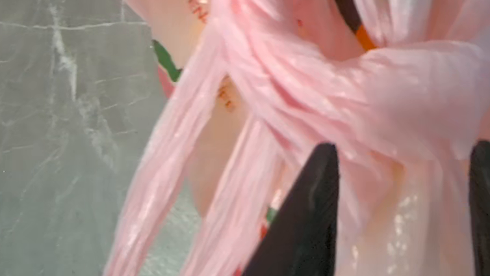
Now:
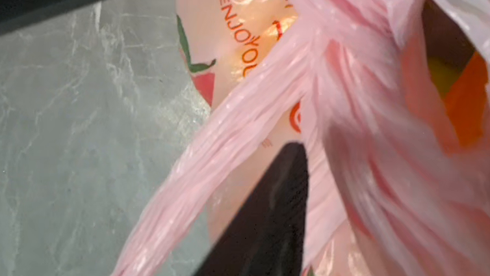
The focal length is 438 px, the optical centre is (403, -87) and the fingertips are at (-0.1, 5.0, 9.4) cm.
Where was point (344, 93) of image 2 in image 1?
[244, 36]
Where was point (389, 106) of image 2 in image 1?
[278, 34]
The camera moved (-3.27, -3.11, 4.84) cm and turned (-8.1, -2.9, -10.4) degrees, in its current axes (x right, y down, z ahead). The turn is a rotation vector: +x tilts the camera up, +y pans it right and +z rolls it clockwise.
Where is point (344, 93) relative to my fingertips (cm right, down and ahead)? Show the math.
Same point in image 1: (244, 36)
Lens distortion: small
Corrected for the turn = (244, 36) rotated by (8.1, 2.9, 10.4) degrees = (259, -57)
Parallax in y = -57 − 93 = -150 px
Pixels from centre = -57 − (-87) = 30 px
Depth = (focal length × move down − pixels from centre × move ahead) / parallax = (438 × (-3.11) − 30 × 4.84) / (-150) = (-1362.18 − 145.2) / (-150) = -1507.38 / (-150) = 10.0 cm
Right of the camera ≈ -1.3 cm
Down from the camera ≈ 3.8 cm
Offset = (right, down, depth) − fingertips = (-1.3, 3.8, 10.0) − (-0.1, 5.0, 9.4) = (-1.2, -1.2, 0.6) cm
Would closing now pinch that exact spot? maybe
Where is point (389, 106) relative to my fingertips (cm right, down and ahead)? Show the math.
Same point in image 1: (278, 34)
Lens distortion: small
Corrected for the turn = (278, 34) rotated by (8.1, 2.9, 10.4) degrees = (291, -53)
Parallax in y = -53 − 106 = -159 px
Pixels from centre = -53 − (-87) = 34 px
Depth = (focal length × move down − pixels from centre × move ahead) / parallax = (438 × (-3.11) − 34 × 4.84) / (-159) = (-1362.18 − 164.56) / (-159) = -1526.74 / (-159) = 9.6 cm
Right of the camera ≈ -0.3 cm
Down from the camera ≈ 4.0 cm
Offset = (right, down, depth) − fingertips = (-0.3, 4.0, 9.6) − (-0.1, 5.0, 9.4) = (-0.2, -1.0, 0.2) cm
Would closing now pinch that exact spot? maybe
